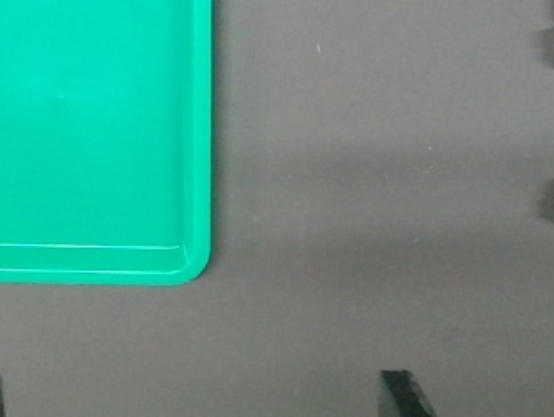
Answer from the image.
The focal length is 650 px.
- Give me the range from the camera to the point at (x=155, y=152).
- ~56 cm
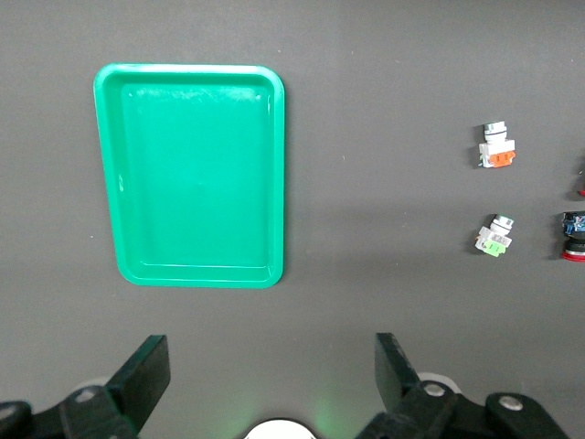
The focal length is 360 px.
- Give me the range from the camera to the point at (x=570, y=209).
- ~56 cm
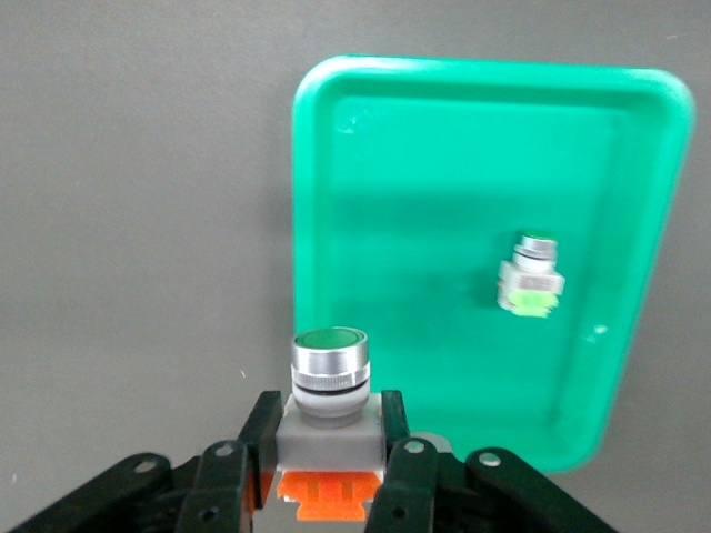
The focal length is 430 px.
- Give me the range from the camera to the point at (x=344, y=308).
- ~36 cm
